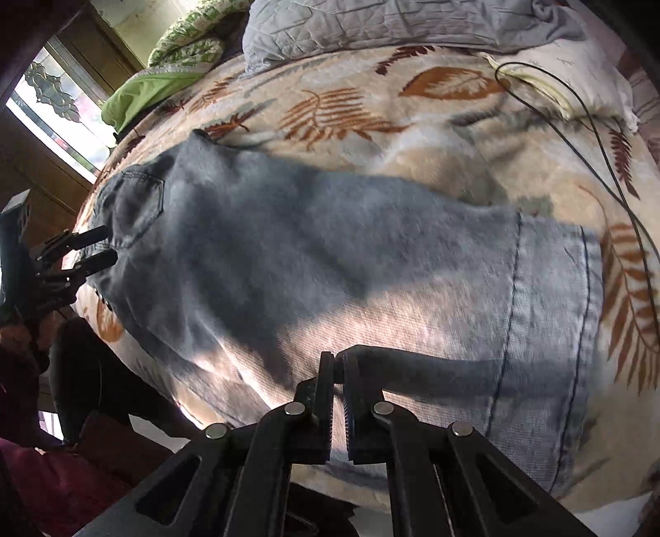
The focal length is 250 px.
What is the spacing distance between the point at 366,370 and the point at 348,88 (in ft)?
1.084

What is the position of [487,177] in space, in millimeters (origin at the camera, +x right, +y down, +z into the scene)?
(117, -88, 154)

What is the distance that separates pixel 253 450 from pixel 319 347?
0.255 feet

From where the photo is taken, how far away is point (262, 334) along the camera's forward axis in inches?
5.68

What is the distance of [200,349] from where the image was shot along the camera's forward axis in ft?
0.523

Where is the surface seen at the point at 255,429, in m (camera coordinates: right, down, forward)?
(-0.027, 0.047, 0.075)

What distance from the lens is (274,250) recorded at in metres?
0.159

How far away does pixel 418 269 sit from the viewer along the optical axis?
0.431 ft

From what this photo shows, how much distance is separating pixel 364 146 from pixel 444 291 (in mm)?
144

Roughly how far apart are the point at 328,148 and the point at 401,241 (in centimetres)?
12.5

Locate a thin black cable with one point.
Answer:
(598, 145)

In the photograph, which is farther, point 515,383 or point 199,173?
point 199,173

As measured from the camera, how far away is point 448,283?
124 mm

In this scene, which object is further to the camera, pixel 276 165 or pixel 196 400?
pixel 276 165

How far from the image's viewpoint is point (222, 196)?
0.192 meters

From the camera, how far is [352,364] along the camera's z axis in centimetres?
11.0

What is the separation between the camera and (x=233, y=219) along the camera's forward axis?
0.587 ft

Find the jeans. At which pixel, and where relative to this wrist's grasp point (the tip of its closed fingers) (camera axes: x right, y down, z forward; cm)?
(330, 256), offset (-0.3, -5.7, 1.9)

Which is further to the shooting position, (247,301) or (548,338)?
(247,301)

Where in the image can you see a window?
(54, 112)
